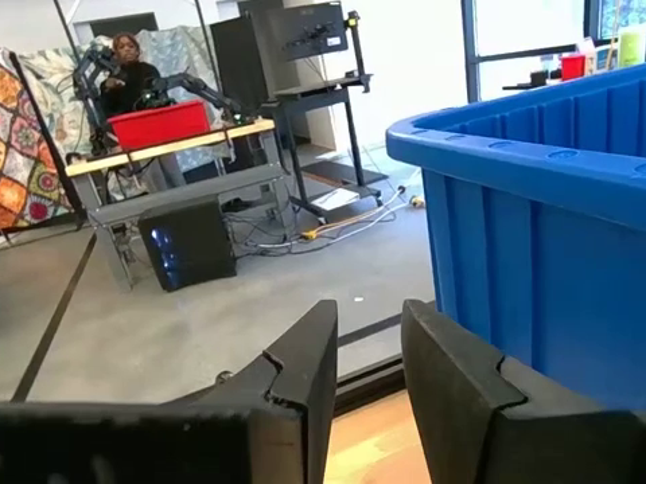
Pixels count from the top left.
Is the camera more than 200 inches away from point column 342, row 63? Nope
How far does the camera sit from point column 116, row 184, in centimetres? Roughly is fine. It's about 301 centimetres away.
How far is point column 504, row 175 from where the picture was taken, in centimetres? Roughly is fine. Its depth is about 16 centimetres.
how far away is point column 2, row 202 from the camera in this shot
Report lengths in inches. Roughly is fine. Maybe 197 inches.
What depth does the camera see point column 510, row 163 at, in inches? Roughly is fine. 6 inches.
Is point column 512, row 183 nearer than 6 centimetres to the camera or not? Nope
